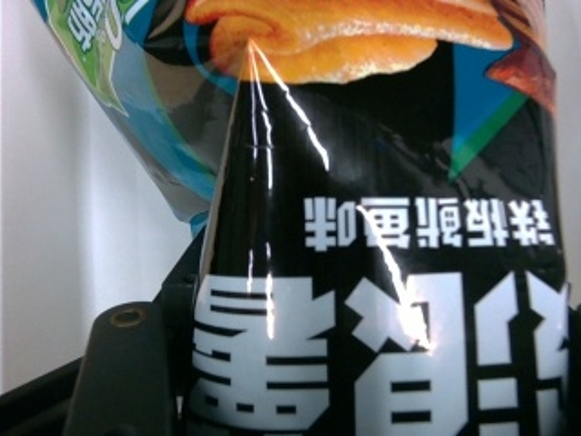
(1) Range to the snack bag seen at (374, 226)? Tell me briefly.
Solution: Its depth is about 58 mm.
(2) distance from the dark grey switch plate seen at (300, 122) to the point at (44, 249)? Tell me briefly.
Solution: I can't tell, because I don't see any dark grey switch plate.
